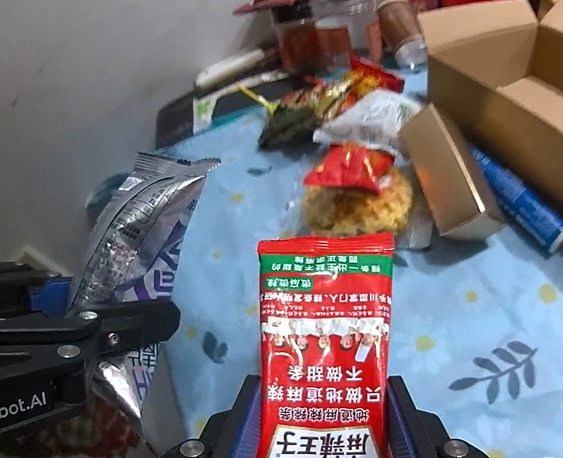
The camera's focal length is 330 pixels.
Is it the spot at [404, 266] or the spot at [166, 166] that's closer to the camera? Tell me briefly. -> The spot at [166, 166].
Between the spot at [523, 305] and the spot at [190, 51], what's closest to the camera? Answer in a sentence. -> That would be the spot at [523, 305].
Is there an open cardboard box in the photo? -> Yes, there is.
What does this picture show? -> Robot grippers are at work over a table with a light blue leaf-patterned cloth, with snack packets, an open cardboard box and some jars on or around it.
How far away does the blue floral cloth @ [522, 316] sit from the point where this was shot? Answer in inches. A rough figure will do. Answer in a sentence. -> It's roughly 7 inches from the lens.
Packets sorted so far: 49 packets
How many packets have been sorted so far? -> 49 packets
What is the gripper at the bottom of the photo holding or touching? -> It has a red packet with white writing between its jaws.
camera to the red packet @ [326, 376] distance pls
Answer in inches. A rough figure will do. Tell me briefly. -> Around 4 inches.
